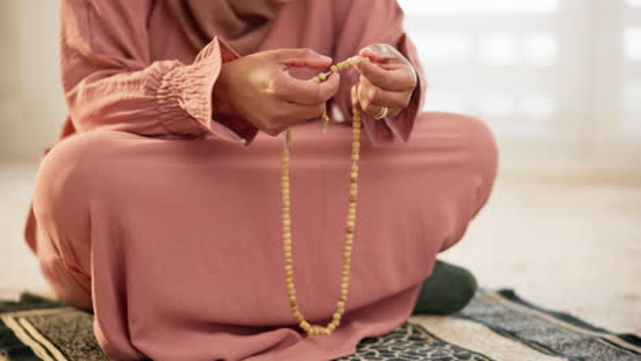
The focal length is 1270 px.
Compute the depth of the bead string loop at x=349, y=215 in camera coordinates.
Roughly 1.55 metres from the viewpoint.

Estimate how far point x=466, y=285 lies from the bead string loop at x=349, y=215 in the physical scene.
Somewhere around 0.25 metres.

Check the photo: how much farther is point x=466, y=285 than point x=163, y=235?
Point x=466, y=285 is 0.26 metres farther back.

